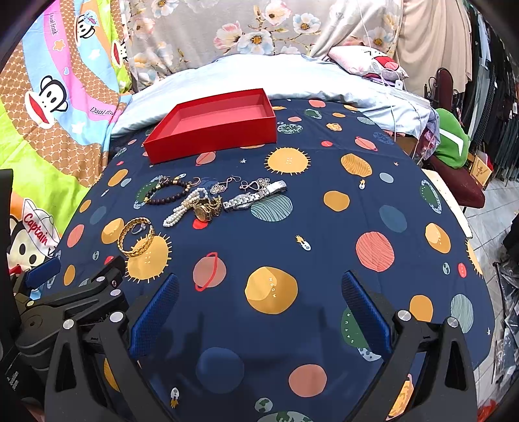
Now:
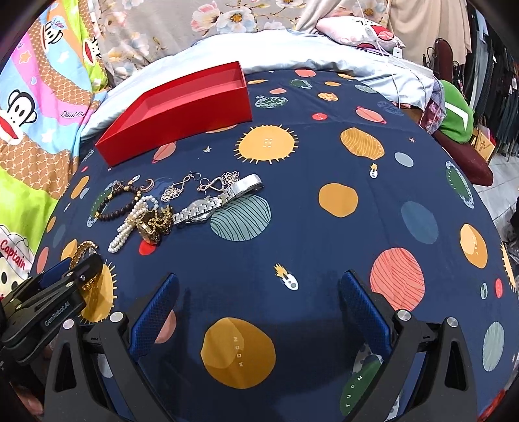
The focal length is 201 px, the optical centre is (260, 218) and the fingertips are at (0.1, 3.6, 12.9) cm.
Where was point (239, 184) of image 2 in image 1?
[270, 186]
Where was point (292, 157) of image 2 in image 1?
[306, 172]
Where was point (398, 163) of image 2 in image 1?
[381, 180]
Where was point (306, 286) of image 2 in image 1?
[315, 249]
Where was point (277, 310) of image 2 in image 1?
[297, 262]
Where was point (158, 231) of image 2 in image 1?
[212, 212]
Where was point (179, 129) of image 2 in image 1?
[217, 142]
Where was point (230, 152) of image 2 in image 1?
[261, 164]
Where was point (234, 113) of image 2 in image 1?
[263, 135]
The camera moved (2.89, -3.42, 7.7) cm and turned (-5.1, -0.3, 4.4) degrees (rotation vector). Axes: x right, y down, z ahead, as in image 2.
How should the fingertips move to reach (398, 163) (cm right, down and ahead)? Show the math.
Match in image 1: (381, 180)
Lens distortion: too large to triangulate
Estimated depth ≈ 17.0 cm
Right of the camera ≈ 14.6 cm
Down from the camera ≈ -5.9 cm
Offset = (right, down, depth) - fingertips = (14.6, -5.9, 17.0) - (0.1, 3.6, 12.9) = (14.5, -9.5, 4.1) cm
Would the fingertips close on that exact spot? no
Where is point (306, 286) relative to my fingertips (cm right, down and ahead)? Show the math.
Match in image 1: (315, 249)
Lens distortion: small
With the camera's turn undone = (315, 249) rotated by (5.1, 0.3, -4.4) degrees = (317, 227)
Shift in y = 227 - 286 = -59 px
Pixels from centre = 227 - 218 = 9 px
Depth = (focal length * move down - pixels from centre * move ahead) / shift = (201 * (-3.42) - 9 * 7.7) / (-59) = (-687.42 - 69.3) / (-59) = -756.72 / (-59) = 12.8 cm
Right of the camera ≈ 3.0 cm
Down from the camera ≈ 4.5 cm
Offset = (right, down, depth) - fingertips = (3.0, 4.5, 12.8) - (0.1, 3.6, 12.9) = (2.9, 0.9, -0.1) cm
Would the fingertips close on that exact spot? maybe
